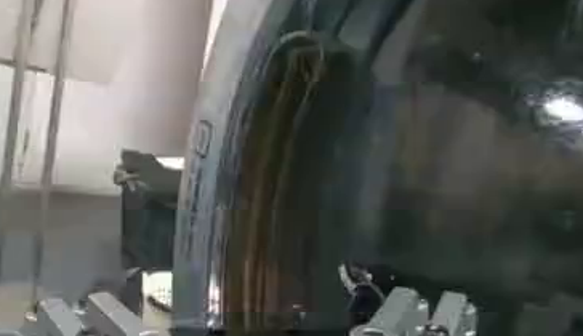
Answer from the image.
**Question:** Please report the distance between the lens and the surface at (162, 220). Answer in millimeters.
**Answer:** 1369 millimeters.

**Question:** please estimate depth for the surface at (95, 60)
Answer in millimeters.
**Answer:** 1373 millimeters.

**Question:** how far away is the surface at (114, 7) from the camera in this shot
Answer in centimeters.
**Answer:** 137.0 centimeters.

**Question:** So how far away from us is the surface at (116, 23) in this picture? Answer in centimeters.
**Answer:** 138.0 centimeters.

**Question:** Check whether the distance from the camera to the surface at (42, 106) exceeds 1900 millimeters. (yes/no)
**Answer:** Yes.

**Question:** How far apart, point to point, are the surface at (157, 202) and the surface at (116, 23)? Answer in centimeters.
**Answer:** 49.9 centimeters.

